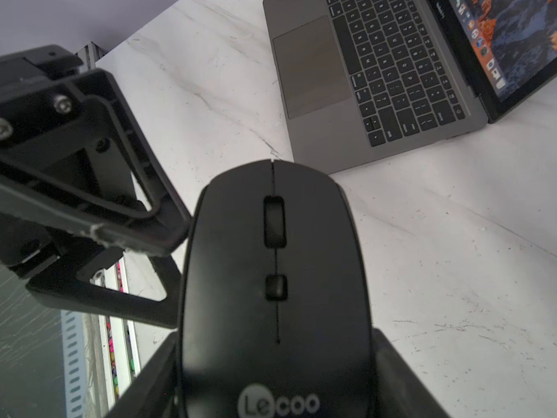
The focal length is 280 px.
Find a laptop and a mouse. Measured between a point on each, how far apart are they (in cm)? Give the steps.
Laptop: at (417, 39), depth ~ 34.4 cm
Mouse: at (277, 357), depth ~ 7.5 cm
Offset in the image plane ~ 28.1 cm
Depth offset = 34.4 - 7.5 = 26.9 cm
Straight-line distance = sqrt(offset in the image plane**2 + depth offset**2) = sqrt(28.1**2 + 26.9**2) = 38.9 cm
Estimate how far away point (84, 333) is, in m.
0.405
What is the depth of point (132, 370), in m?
0.367
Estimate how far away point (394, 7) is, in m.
0.367
